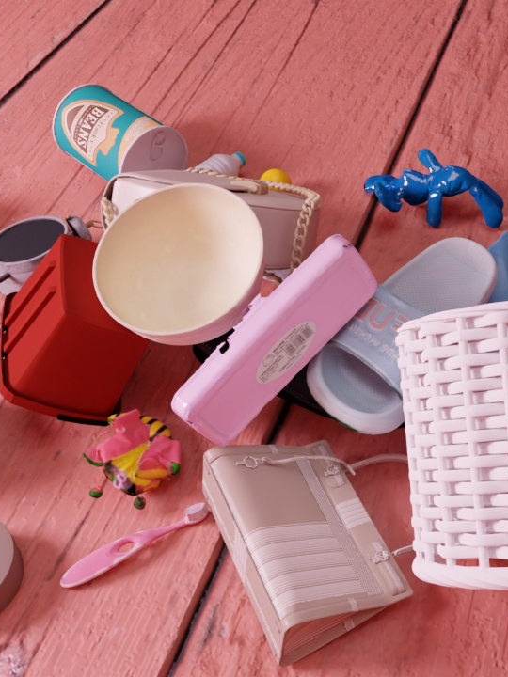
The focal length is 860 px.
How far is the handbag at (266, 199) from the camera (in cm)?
90.9
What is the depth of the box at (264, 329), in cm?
75.3
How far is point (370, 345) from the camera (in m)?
0.740
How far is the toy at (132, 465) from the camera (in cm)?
77.5
